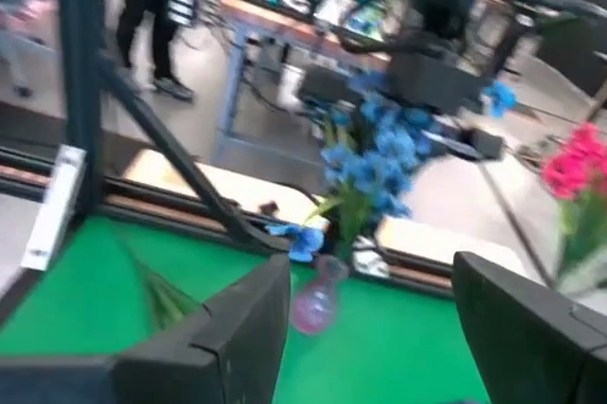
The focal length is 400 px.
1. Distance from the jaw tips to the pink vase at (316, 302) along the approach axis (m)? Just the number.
0.311
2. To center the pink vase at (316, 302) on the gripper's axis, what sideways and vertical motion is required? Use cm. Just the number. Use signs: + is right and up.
-2.4, -22.1
